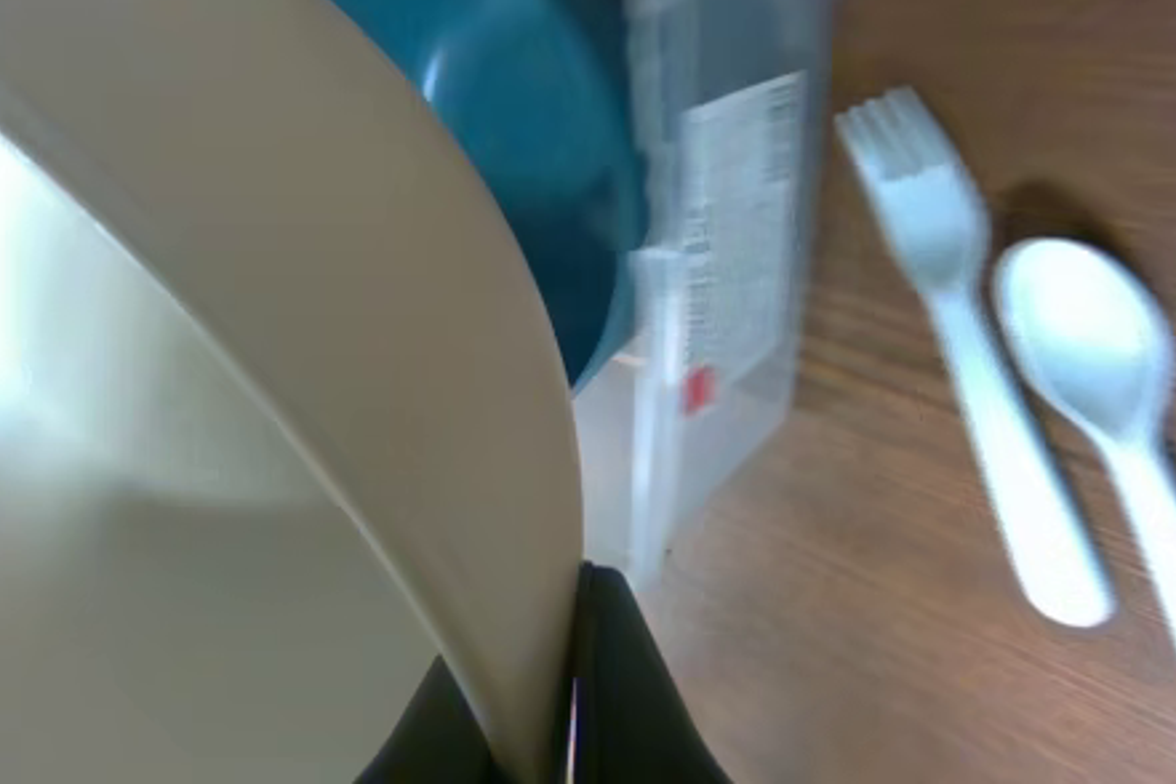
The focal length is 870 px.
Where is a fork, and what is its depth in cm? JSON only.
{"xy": [921, 193], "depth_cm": 23.9}
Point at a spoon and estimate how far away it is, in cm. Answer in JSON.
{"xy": [1086, 332], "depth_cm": 21.7}
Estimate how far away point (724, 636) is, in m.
0.35
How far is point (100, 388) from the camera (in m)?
0.15
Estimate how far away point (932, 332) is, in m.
0.25
